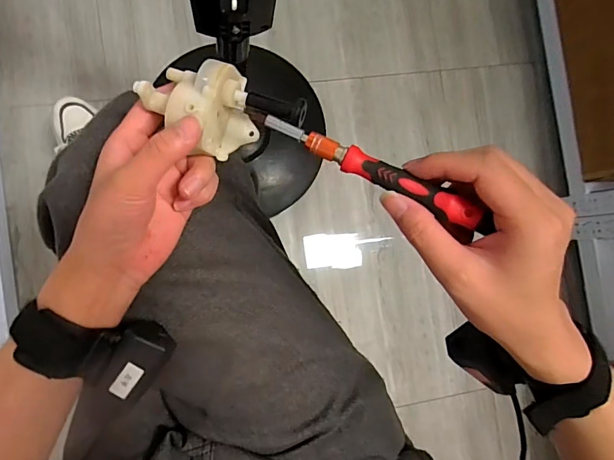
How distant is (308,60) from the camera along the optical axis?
3.340ft

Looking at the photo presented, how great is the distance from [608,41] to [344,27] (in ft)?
1.925

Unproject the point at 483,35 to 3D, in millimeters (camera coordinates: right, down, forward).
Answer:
(465, -513, 1134)

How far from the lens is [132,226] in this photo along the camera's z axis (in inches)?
10.35

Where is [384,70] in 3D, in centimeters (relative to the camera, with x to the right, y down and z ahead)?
(18.9, -38.9, 104.5)

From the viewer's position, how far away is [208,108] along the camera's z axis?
0.260 m

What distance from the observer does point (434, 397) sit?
1059mm

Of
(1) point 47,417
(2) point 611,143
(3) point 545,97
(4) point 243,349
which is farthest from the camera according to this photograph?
(3) point 545,97

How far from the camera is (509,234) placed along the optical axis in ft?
0.726

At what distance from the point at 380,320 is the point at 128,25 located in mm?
906

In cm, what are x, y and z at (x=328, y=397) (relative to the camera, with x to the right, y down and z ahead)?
(1.8, 14.2, 36.1)

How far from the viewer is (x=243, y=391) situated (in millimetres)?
345

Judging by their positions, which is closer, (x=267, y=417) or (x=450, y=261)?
(x=450, y=261)

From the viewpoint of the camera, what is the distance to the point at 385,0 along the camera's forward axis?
1090mm

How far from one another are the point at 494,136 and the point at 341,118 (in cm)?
40.8

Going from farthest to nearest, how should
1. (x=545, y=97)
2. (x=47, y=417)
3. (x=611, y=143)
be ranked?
(x=545, y=97)
(x=611, y=143)
(x=47, y=417)

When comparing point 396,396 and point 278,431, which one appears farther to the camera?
point 396,396

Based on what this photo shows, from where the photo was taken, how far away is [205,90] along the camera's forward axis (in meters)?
0.259

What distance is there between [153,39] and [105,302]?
2.808ft

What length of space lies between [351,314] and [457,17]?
2.686 ft

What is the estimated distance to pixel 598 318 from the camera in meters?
0.978

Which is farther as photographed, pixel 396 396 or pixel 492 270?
pixel 396 396

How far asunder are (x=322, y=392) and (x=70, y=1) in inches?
41.72
